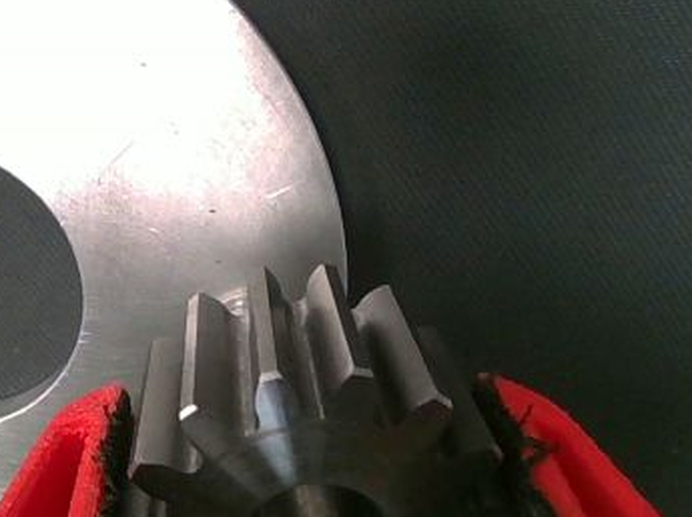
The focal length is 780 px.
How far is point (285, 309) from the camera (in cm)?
9.4
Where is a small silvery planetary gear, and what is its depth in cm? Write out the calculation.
Position in the image: (315, 461)
Edges: (131, 462), (495, 484)
Span in the image = sqrt((495 - 131)**2 + (484 - 462)**2) = 365 px
Real span ~ 3.8 cm
Depth = focal length * real span / span in the image = 780 * 3.8 / 365 = 8.1 cm
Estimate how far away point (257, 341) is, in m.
0.085
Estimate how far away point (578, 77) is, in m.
0.121
